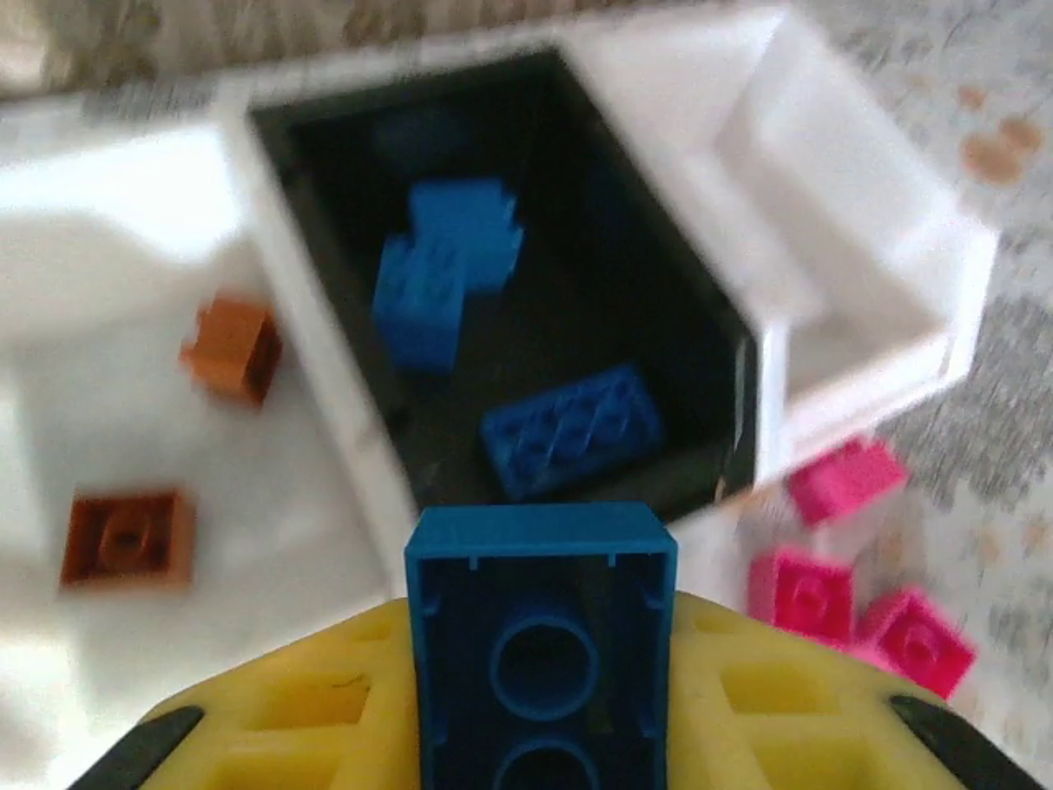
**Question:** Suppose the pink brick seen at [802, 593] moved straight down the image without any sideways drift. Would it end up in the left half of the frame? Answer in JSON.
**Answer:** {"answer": "no"}

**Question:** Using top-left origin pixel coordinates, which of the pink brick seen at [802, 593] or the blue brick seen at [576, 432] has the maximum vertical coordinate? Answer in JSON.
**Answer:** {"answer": "the pink brick"}

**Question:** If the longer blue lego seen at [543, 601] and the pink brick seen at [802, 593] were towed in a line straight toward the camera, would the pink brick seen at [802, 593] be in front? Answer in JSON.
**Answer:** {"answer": "no"}

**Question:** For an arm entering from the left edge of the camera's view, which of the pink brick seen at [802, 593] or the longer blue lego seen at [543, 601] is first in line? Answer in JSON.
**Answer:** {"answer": "the longer blue lego"}

